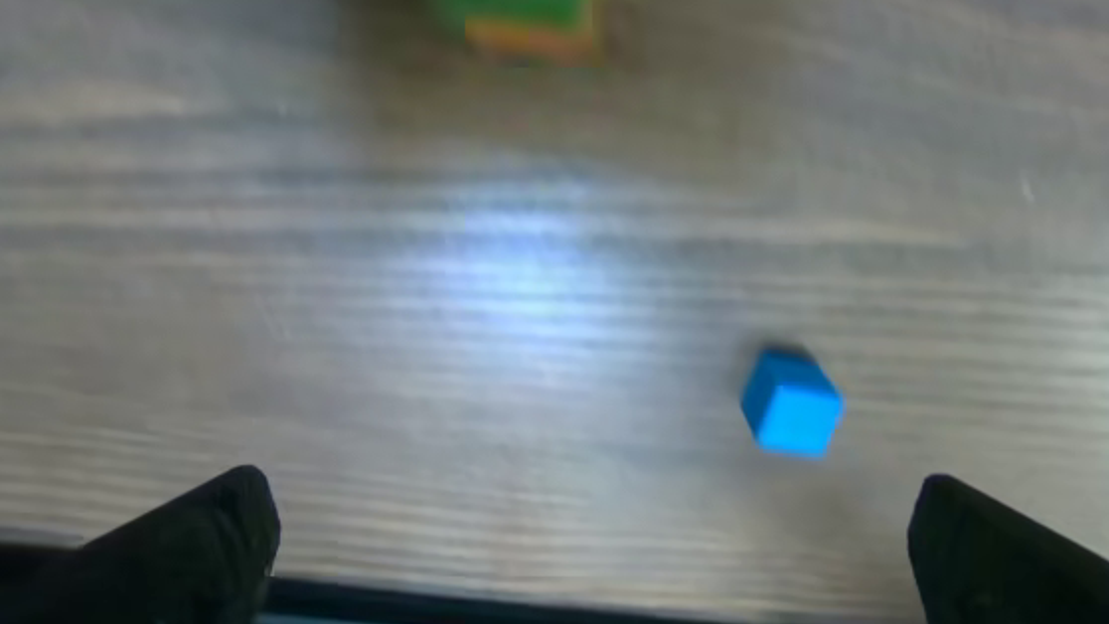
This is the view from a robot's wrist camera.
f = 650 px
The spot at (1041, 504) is 0.0 cm above the table.
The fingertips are 14.2 cm off the table.
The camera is 22.1 cm above the table.
